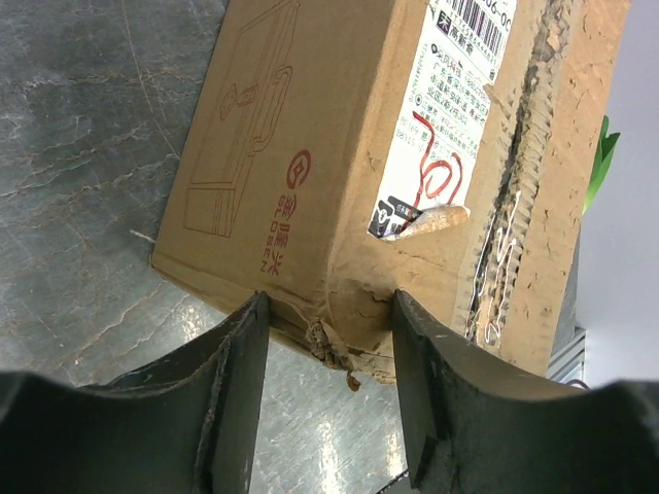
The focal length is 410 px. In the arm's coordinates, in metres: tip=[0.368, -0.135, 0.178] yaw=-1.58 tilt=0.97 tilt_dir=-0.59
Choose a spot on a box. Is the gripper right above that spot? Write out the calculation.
Box: at (353, 118)
Going straight down, the gripper lands at: (329, 300)
Offset right in the picture ≈ -0.001 m
Offset up in the picture ≈ 0.063 m
Picture right, in the arm's axes = (cos(yaw), sin(yaw)) = (cos(-1.58), sin(-1.58)) = (-0.009, -1.000)
Picture up, in the arm's axes = (-sin(yaw), cos(yaw)) = (1.000, -0.009)
Move = offset right × picture right + offset up × picture up = -0.001 × (-0.009, -1.000) + 0.063 × (1.000, -0.009) = (0.063, 0.000) m
Goal = tip + move = (0.368, -0.135) + (0.063, 0.000) = (0.431, -0.135) m
Length of the move = √(0.063² + 0.000²) = 0.063 m
Lined up (within 0.02 m)? 0.063 ≥ 0.02, so no
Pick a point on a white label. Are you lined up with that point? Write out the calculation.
White label: at (440, 128)
Going straight down, the gripper lands at: (329, 300)
Offset right in the picture ≈ 0.038 m
Offset up in the picture ≈ 0.063 m
Picture right, in the arm's axes = (cos(yaw), sin(yaw)) = (cos(-1.58), sin(-1.58)) = (-0.009, -1.000)
Picture up, in the arm's axes = (-sin(yaw), cos(yaw)) = (1.000, -0.009)
Move = offset right × picture right + offset up × picture up = 0.038 × (-0.009, -1.000) + 0.063 × (1.000, -0.009) = (0.063, -0.039) m
Goal = tip + move = (0.368, -0.135) + (0.063, -0.039) = (0.431, -0.174) m
Length of the move = √(0.063² + (-0.039)²) = 0.074 m
Lined up (within 0.02 m)? 0.074 ≥ 0.02, so no
